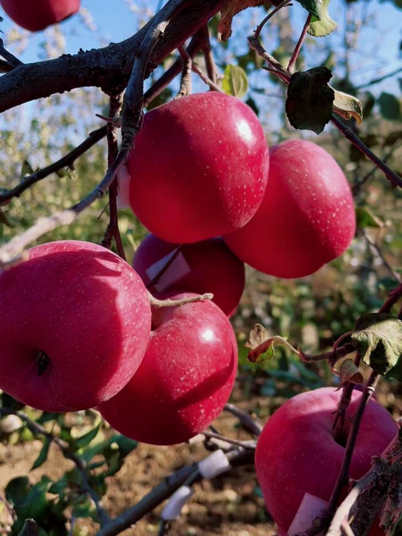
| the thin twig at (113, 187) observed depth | 391 millimetres |
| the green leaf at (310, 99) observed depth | 404 millimetres |
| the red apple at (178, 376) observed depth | 449 millimetres |
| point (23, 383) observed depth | 400 millimetres |
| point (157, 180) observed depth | 453 millimetres |
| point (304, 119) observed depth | 408 millimetres |
